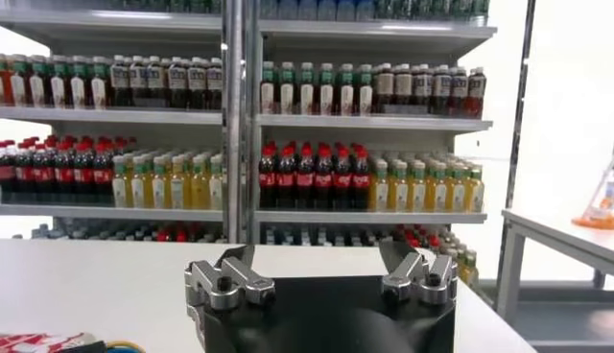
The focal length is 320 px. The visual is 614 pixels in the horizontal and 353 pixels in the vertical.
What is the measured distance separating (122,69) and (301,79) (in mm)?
657

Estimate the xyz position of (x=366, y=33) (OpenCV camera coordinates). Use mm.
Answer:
(206, -535, 1155)

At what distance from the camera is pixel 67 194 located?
1189 millimetres

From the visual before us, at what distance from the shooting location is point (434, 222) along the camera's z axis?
1.184m

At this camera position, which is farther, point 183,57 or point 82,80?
point 183,57

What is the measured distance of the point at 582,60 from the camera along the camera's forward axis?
1547mm

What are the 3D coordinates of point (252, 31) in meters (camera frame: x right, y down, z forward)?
(-0.198, -0.510, 1.086)

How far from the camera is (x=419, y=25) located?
114.6cm

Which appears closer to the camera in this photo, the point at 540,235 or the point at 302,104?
the point at 540,235

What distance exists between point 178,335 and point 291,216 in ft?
2.604

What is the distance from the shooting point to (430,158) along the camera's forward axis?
4.204 ft

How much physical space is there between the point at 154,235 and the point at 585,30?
2.213 m

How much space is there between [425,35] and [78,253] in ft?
4.033

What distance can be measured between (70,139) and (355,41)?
4.109 ft

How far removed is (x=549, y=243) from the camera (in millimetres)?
901

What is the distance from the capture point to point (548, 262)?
5.756ft

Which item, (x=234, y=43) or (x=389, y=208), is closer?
(x=234, y=43)

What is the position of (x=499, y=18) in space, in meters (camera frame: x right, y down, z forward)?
(0.895, -0.764, 1.493)

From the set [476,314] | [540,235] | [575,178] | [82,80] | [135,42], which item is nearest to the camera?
[476,314]

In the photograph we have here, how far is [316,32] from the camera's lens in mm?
1155

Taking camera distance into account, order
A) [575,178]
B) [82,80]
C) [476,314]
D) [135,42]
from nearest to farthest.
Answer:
1. [476,314]
2. [82,80]
3. [135,42]
4. [575,178]

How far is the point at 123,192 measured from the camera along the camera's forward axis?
117.8cm

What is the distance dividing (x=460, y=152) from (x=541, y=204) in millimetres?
568
